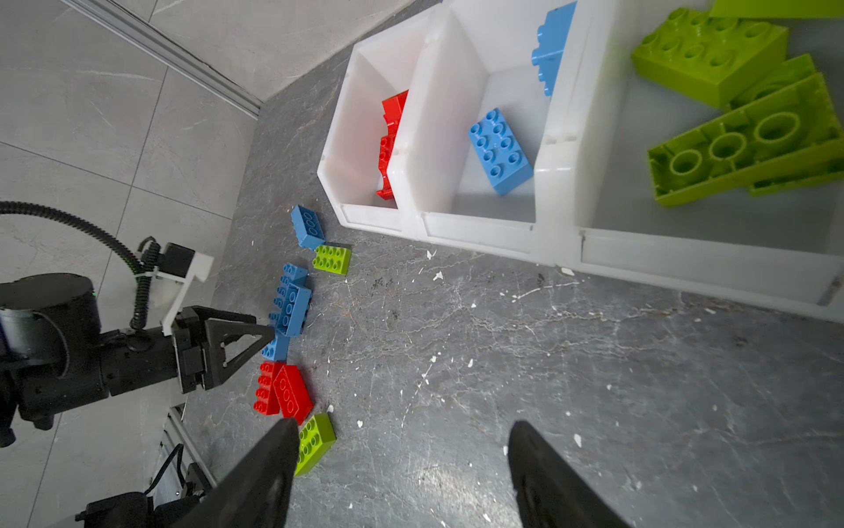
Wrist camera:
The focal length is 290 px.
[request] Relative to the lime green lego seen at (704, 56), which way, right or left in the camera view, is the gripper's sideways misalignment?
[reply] left
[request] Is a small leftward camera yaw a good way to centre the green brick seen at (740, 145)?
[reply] no
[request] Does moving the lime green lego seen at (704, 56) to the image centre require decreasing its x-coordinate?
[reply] yes
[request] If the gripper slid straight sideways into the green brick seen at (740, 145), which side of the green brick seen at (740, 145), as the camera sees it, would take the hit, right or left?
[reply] left
